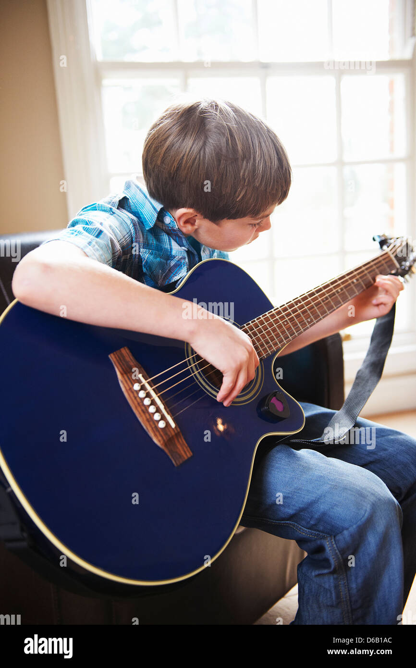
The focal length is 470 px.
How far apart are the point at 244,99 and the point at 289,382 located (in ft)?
4.40

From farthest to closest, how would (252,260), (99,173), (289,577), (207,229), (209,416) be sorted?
(252,260), (99,173), (289,577), (207,229), (209,416)

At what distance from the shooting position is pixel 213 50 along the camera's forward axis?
1903 millimetres

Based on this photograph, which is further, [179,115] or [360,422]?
[360,422]

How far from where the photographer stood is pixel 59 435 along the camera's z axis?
0.65m

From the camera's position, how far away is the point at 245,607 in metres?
1.02

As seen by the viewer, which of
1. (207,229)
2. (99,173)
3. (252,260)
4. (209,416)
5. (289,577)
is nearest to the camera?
(209,416)

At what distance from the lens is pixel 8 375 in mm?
649

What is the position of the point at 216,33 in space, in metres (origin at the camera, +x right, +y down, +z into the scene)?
(0.03, -1.22, 1.89)

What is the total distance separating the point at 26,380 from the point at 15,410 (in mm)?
44

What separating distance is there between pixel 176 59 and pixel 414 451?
1689mm

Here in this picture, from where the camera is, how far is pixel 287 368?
128 centimetres

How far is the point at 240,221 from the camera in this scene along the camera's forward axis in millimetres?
935

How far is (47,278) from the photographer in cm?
68

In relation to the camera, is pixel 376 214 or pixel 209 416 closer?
pixel 209 416

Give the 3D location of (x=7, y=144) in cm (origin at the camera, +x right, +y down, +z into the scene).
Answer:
(-69, -65, 160)

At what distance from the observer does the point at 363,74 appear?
83.4 inches

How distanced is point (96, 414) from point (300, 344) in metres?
0.59

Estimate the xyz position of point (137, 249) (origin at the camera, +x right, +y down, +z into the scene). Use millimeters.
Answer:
(-135, -161, 889)

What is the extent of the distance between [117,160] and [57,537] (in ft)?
5.29

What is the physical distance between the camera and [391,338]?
1.14 m

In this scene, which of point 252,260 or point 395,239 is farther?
point 252,260

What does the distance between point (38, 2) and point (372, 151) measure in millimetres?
1526
